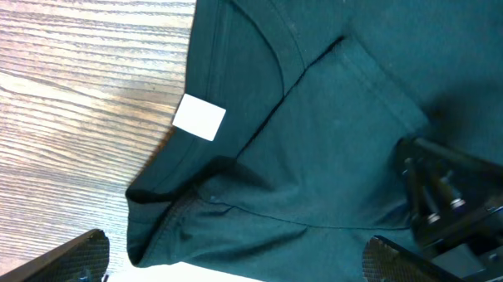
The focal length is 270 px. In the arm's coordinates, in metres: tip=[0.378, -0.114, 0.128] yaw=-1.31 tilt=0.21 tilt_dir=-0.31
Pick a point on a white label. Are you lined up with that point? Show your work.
White label: at (199, 116)
Where the gripper would land: (218, 145)
Offset right in the picture ≈ -0.015 m
Offset up in the picture ≈ 0.025 m
Picture right, in the arm's axes = (cos(yaw), sin(yaw)) = (cos(-1.31), sin(-1.31)) = (0.258, -0.966)
Picture up, in the arm's axes = (-sin(yaw), cos(yaw)) = (0.966, 0.258)
Move = offset right * picture right + offset up * picture up = -0.015 * (0.258, -0.966) + 0.025 * (0.966, 0.258) = (0.020, 0.021) m
Goal = tip + move = (0.378, -0.114) + (0.020, 0.021) = (0.398, -0.093) m
Length of the move = sqrt(0.020^2 + 0.021^2) = 0.029 m
Lined up (within 0.02 m)? 0.029 >= 0.02, so no
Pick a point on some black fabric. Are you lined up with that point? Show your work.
Black fabric: at (335, 75)
Where the gripper would land: (218, 145)
Offset right in the picture ≈ 0.095 m
Offset up in the picture ≈ 0.057 m
Picture right, in the arm's axes = (cos(yaw), sin(yaw)) = (cos(-1.31), sin(-1.31)) = (0.258, -0.966)
Picture up, in the arm's axes = (-sin(yaw), cos(yaw)) = (0.966, 0.258)
Move = offset right * picture right + offset up * picture up = 0.095 * (0.258, -0.966) + 0.057 * (0.966, 0.258) = (0.080, -0.077) m
Goal = tip + move = (0.378, -0.114) + (0.080, -0.077) = (0.458, -0.191) m
Length of the move = sqrt(0.080^2 + (-0.077)^2) = 0.111 m
Lined up (within 0.02 m)? 0.111 >= 0.02, so no
